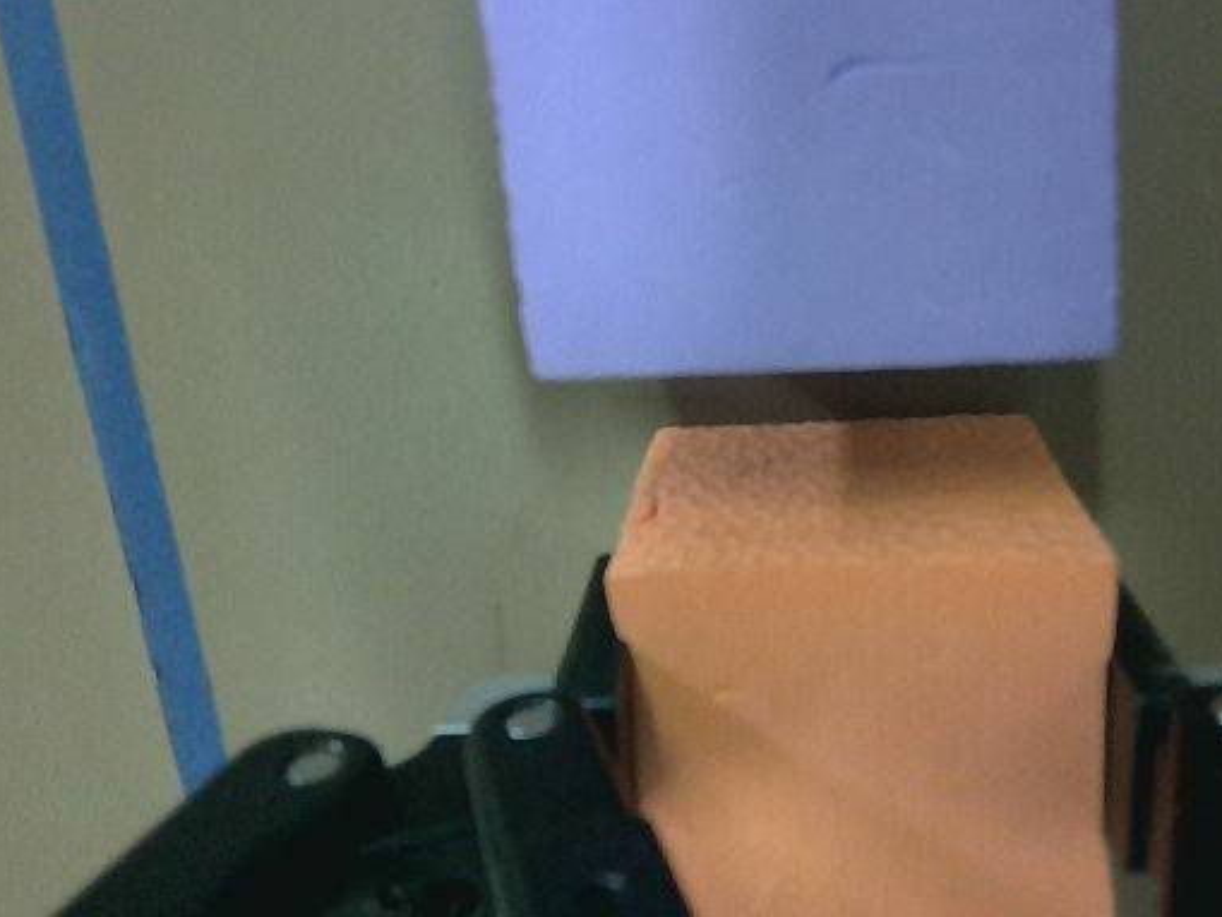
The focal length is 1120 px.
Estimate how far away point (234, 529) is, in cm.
19.1
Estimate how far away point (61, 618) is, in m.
0.20
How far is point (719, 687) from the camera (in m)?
0.13
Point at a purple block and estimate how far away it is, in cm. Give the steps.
Pixel: (798, 3)
Endpoints: (495, 74), (1114, 57)
Span in pixels = sqrt((1114 - 495)^2 + (74 - 57)^2) = 619 px
Physical span: about 6.0 cm
Depth = focal length * physical span / span in pixels = 1120 * 6.0 / 619 = 10.9 cm
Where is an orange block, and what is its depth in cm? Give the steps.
Pixel: (863, 610)
Endpoints: (635, 667), (1105, 667)
Span in pixels = 1105 - 635 = 470 px
Physical span: about 5.3 cm
Depth = focal length * physical span / span in pixels = 1120 * 5.3 / 470 = 12.6 cm
